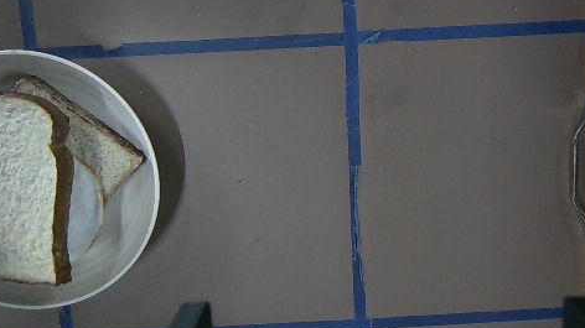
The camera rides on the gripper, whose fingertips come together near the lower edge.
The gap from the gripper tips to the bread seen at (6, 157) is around 36.5 centimetres.
